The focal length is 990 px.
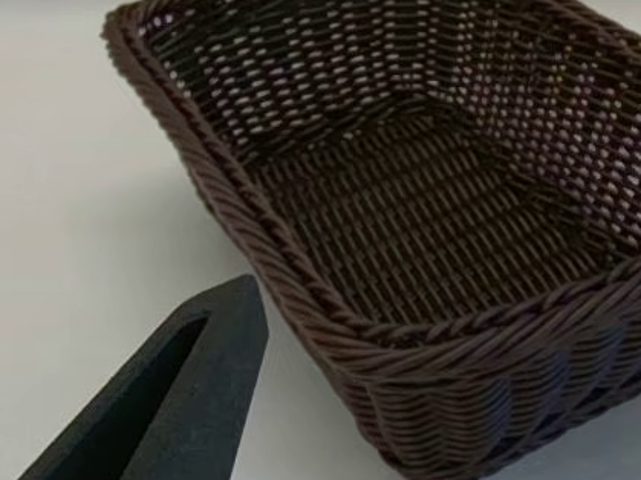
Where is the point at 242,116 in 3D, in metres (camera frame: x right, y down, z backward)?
(-0.036, -0.062, -0.539)

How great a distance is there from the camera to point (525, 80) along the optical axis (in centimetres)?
49.9

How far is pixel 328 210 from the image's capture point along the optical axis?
50.6 centimetres

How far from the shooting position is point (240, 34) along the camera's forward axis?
526mm

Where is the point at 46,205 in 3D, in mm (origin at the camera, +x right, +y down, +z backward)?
(-140, -16, -579)

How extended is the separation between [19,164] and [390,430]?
358 millimetres

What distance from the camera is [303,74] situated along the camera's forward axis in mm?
548

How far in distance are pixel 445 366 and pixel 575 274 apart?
161mm

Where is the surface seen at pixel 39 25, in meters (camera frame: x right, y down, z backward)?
(-0.191, -0.150, -0.787)

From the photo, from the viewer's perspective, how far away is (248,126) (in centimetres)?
54.3

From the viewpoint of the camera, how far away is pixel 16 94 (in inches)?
27.45

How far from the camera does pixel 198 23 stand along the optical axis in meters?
0.514

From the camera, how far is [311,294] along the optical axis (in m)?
0.328

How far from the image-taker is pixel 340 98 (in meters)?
0.561

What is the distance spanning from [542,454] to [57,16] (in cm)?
55.8

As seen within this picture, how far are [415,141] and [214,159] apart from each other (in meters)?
0.172

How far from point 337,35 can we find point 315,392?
0.694 feet
